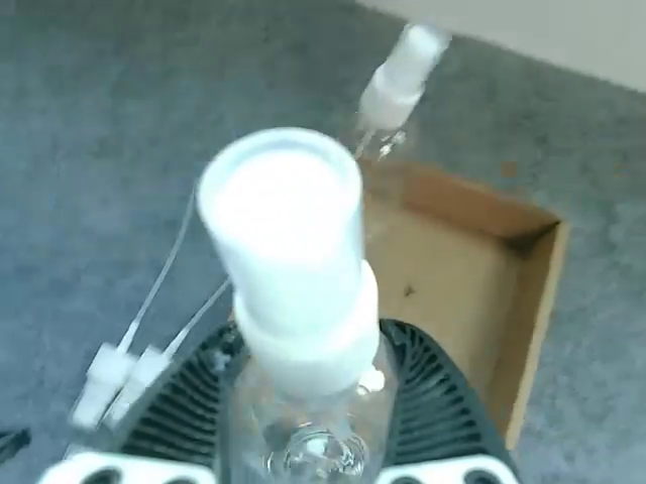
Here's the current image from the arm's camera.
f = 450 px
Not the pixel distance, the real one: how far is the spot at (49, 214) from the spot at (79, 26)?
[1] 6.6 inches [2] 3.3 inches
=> 1
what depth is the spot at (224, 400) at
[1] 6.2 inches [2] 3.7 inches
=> 2
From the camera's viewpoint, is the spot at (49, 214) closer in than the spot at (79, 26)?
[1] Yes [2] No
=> 1
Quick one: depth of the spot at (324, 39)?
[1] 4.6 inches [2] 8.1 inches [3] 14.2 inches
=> 3
